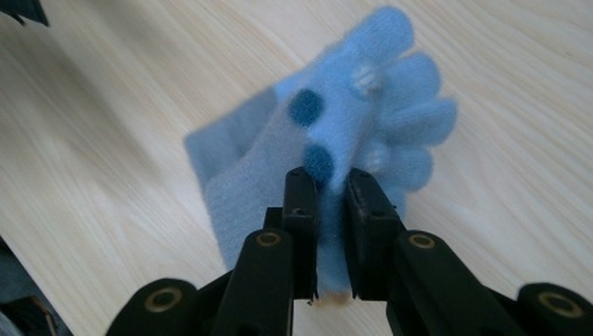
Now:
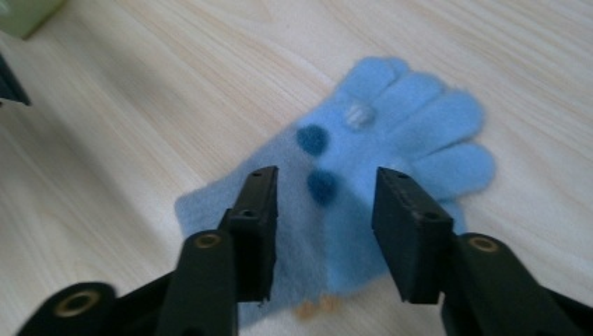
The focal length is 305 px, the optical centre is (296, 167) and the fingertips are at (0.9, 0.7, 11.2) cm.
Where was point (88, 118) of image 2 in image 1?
[90, 55]
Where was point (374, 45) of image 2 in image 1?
[332, 33]
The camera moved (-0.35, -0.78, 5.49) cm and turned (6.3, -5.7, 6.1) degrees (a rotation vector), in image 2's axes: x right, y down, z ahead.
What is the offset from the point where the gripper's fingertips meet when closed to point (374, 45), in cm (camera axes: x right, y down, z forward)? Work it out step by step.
Same point in image 1: (332, 33)
Lens distortion: small
Corrected for the turn = (332, 33) rotated by (-6.3, 5.7, -6.1) degrees = (349, 65)
Shift in x = 349 - 374 = -25 px
Pixels from centre = 349 - 296 = 53 px
Depth = (focal length · move right - pixels from centre · move ahead) / shift = (305 · (-0.35) - 53 · 5.49) / (-25) = (-106.75 - 290.97) / (-25) = -397.72 / (-25) = 15.9 cm
Right of the camera = (x - centre x) · depth / focal length = (374 - 296) · 15.9 / 305 = 4.1 cm
Down from the camera = (y - centre y) · depth / focal length = (45 - 167) · 15.9 / 305 = -6.4 cm
From the fingertips = (right, down, depth) - fingertips = (4.1, -6.4, 15.9) - (0.9, 0.7, 11.2) = (3.2, -7.1, 4.7) cm
Would the fingertips close on that exact spot? no
